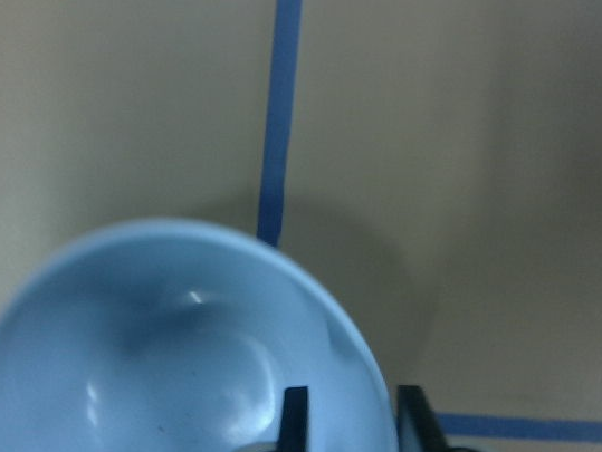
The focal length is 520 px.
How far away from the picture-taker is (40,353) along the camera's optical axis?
179 millimetres

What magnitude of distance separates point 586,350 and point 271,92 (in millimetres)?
183

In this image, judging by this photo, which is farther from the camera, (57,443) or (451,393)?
(451,393)

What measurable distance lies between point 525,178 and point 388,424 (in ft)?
0.400

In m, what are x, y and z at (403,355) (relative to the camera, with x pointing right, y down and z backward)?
(0.046, 0.058, -0.230)

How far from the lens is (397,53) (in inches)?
8.79

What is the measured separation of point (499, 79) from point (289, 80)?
0.300ft

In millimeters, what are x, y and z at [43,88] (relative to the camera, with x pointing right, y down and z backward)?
(-109, -58, -222)

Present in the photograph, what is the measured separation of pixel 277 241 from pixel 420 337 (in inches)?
3.03

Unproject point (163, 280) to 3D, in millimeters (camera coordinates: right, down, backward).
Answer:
(-53, 21, -201)

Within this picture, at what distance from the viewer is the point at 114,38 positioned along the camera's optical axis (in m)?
0.221

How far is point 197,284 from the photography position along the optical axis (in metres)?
0.205

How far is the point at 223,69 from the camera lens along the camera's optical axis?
8.76 inches

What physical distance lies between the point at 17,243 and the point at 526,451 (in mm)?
244

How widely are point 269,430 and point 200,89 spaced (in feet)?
0.486

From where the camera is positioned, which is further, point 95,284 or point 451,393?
point 451,393

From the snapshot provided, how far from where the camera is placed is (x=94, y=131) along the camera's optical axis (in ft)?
0.732

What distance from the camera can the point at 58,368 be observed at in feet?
0.605

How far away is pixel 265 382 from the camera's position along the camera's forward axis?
21.9 cm

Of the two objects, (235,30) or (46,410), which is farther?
(235,30)

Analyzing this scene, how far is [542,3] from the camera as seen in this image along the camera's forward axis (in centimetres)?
22.4
